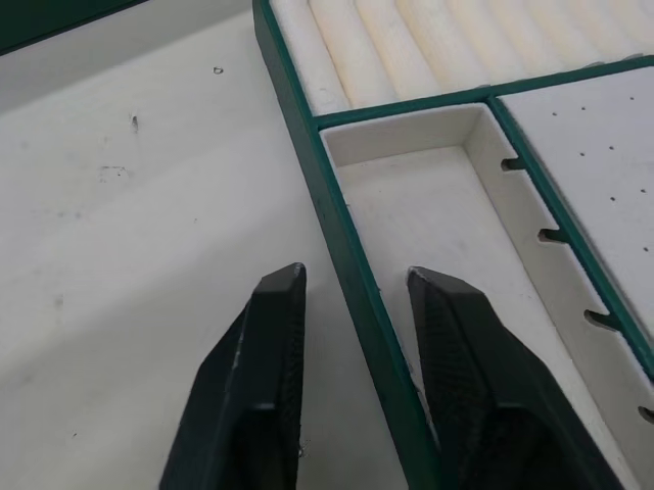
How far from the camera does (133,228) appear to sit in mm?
115

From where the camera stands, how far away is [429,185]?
0.119m

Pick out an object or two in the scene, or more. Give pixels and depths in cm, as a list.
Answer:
- tray (428, 193): 11.8 cm

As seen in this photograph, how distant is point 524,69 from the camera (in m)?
0.127

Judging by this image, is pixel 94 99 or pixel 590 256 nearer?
pixel 590 256

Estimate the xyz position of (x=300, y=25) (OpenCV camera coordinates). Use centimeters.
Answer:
(-0.8, -7.0, 12.6)

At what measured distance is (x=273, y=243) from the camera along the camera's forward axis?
11.6cm

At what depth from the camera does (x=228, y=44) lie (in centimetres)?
14.8

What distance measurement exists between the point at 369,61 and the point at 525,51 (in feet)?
0.180

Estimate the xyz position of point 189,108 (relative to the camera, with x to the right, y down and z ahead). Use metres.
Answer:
(-0.046, -0.047, 0.135)

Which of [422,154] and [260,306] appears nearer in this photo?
[260,306]

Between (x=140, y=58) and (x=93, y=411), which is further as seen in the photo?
(x=140, y=58)

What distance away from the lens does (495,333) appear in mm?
66

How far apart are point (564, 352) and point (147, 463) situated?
0.106 metres

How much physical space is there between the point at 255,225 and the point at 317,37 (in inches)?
2.51

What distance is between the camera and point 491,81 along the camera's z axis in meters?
0.122

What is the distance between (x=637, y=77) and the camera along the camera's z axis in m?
0.122

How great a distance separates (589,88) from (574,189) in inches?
1.52
